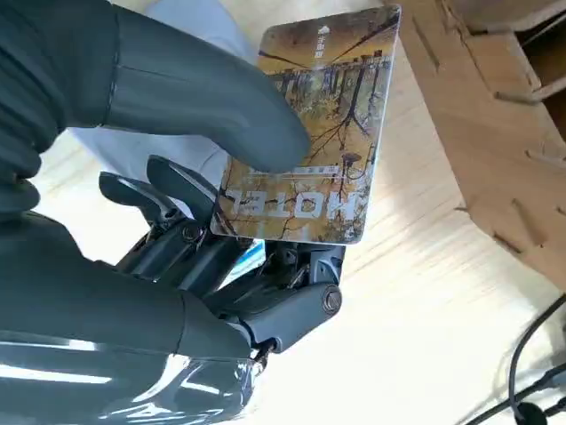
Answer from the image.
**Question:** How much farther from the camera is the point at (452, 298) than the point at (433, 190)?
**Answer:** 0.038 m behind.

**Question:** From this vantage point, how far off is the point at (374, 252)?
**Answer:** Close to 0.244 m.

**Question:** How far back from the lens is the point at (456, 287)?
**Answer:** About 0.267 m from the camera.

